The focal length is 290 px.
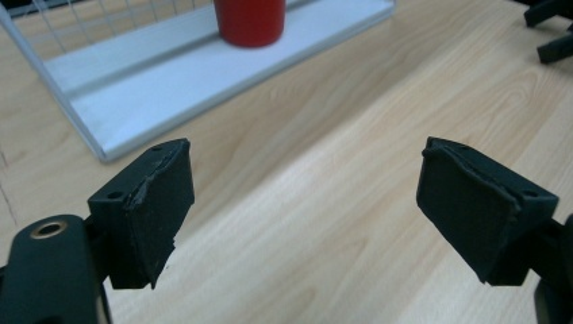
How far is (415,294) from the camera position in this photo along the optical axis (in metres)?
0.178

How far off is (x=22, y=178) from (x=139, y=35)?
0.641ft

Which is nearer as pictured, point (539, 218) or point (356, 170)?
point (539, 218)

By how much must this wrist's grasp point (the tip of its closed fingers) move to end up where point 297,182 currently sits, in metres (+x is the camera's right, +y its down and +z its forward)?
(-0.001, 0.010, 0.115)

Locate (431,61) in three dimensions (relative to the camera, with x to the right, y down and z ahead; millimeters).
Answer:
(171, -117, 340)

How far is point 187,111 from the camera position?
260 mm

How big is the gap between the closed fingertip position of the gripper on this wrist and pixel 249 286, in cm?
10.1

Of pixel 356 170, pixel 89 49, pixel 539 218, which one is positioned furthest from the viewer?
pixel 89 49

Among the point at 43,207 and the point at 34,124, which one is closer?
the point at 43,207

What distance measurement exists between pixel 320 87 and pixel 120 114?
0.619 ft

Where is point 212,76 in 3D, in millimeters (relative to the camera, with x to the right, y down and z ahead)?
(-71, -84, 288)

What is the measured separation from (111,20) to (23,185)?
251 millimetres

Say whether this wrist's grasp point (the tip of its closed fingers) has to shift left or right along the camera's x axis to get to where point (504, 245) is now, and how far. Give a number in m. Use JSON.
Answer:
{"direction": "right", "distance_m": 0.042}

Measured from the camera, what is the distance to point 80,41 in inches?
13.29

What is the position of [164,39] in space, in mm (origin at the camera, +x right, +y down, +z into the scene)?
(-136, -137, 327)

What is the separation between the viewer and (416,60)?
1.113 ft

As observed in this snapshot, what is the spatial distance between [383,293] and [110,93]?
27.8 centimetres

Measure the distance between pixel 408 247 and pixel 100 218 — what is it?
0.187 metres

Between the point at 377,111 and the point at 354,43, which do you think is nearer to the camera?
the point at 377,111

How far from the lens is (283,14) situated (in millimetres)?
313

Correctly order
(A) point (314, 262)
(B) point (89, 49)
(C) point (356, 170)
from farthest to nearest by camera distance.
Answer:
(B) point (89, 49) > (C) point (356, 170) > (A) point (314, 262)

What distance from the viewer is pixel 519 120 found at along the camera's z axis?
0.282 metres

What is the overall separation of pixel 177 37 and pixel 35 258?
32.7 cm

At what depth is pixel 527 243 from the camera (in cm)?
6.9

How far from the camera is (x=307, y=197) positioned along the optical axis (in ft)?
0.718

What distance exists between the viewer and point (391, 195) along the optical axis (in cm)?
22.3

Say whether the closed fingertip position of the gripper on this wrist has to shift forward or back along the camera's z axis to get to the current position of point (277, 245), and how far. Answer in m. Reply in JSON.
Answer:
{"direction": "forward", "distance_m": 0.083}
